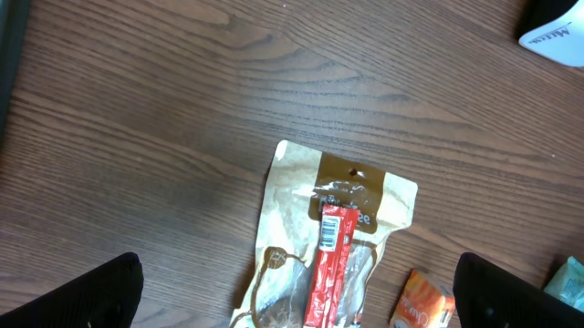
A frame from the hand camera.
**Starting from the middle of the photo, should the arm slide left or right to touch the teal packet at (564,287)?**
right

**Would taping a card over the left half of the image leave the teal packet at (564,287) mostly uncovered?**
yes

